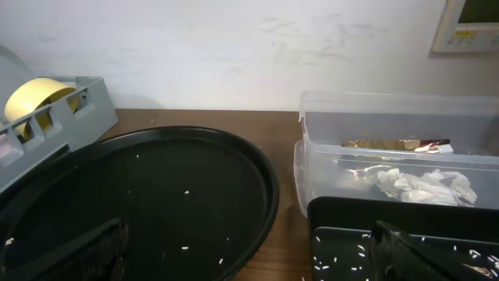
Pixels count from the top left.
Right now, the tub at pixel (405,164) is twenty-three centimetres from the gripper tips.
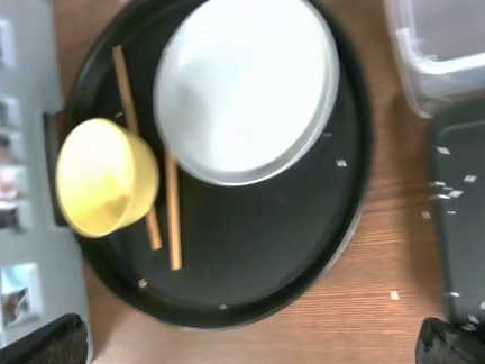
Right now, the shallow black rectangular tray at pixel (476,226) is twenty-six centimetres from the gripper tips.
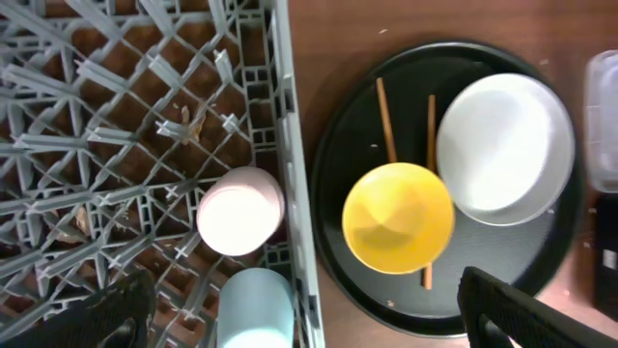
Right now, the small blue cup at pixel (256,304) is nineteen centimetres from the gripper tips.
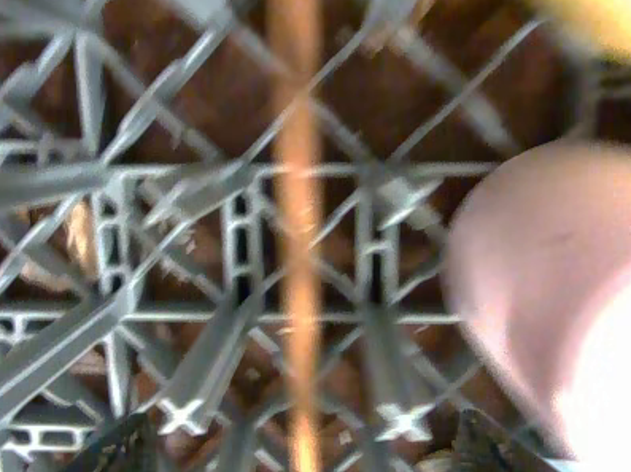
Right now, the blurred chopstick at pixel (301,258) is ten centimetres from the gripper tips.
